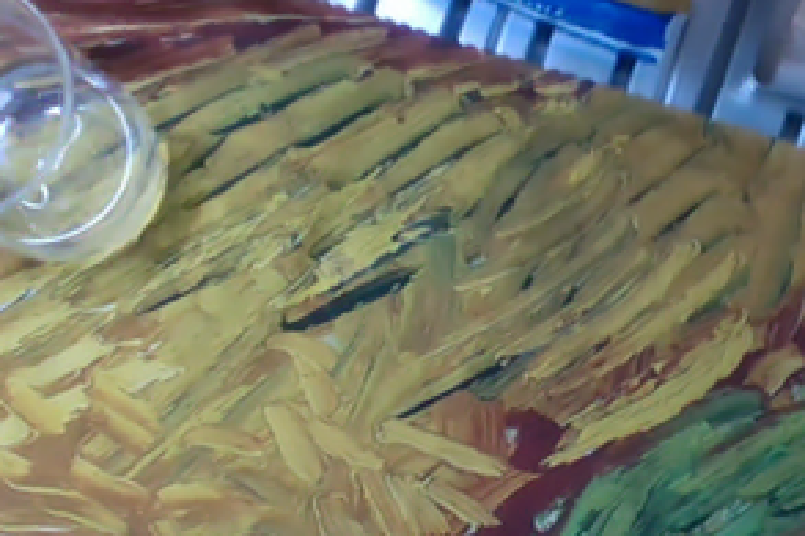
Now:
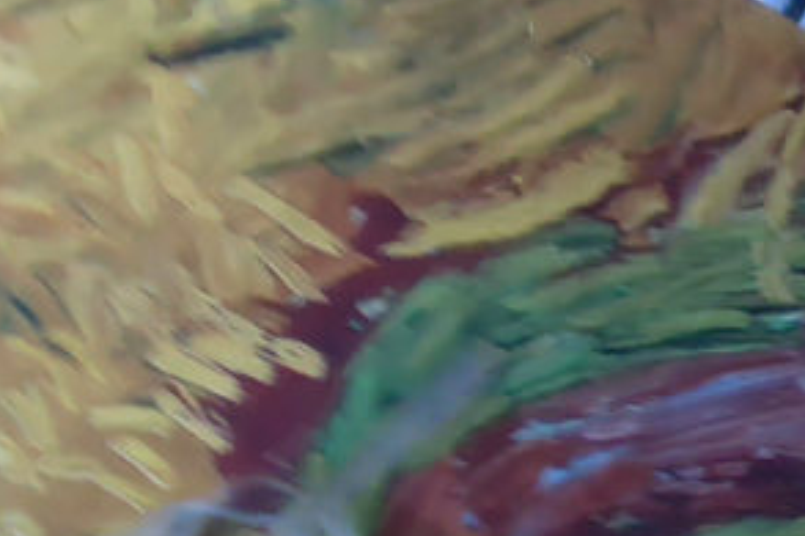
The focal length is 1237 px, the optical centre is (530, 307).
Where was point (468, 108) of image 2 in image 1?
[595, 309]
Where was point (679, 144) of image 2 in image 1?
[801, 301]
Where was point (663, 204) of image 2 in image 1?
[800, 361]
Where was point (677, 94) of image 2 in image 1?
[787, 256]
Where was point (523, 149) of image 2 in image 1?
[655, 337]
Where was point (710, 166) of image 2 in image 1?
out of view
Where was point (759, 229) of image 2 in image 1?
out of view
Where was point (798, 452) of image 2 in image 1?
out of view
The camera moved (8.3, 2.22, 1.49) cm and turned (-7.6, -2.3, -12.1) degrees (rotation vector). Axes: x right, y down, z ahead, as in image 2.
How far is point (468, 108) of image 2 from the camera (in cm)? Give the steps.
Match in image 1: (595, 309)
Lens distortion: small
Corrected for the turn = (595, 309) rotated by (7.6, 2.3, 12.1) degrees = (661, 164)
Disparity in x = 661 − 468 = 193 px
Pixels from centre = 661 − 530 = 131 px
Depth = (focal length × move right − pixels from centre × move ahead) ÷ disparity = (1237 × 8.3 − 131 × 1.49) ÷ 193 = (10267.1 − 195.19) ÷ 193 = 10071.91 ÷ 193 = 52.2 cm
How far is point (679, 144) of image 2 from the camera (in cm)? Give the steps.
Match in image 1: (801, 301)
Lens distortion: small
Corrected for the turn = (801, 301) rotated by (7.6, 2.3, 12.1) degrees = (868, 200)
Disparity in x = 868 − 679 = 189 px
Pixels from centre = 868 − 530 = 338 px
Depth = (focal length × move right − pixels from centre × move ahead) ÷ disparity = (1237 × 8.3 − 338 × 1.49) ÷ 189 = (10267.1 − 503.62) ÷ 189 = 9763.48 ÷ 189 = 51.7 cm
